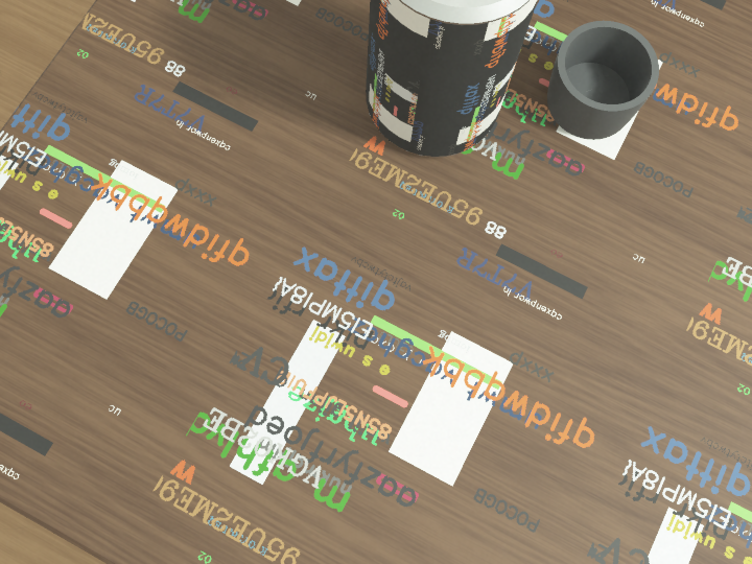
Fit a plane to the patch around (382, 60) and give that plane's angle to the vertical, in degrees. 0
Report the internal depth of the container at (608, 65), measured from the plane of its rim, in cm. 3
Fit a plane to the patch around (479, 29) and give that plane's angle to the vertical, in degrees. 0
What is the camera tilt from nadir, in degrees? 17
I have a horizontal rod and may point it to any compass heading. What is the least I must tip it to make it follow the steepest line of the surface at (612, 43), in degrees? 87
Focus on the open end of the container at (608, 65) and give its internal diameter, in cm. 4
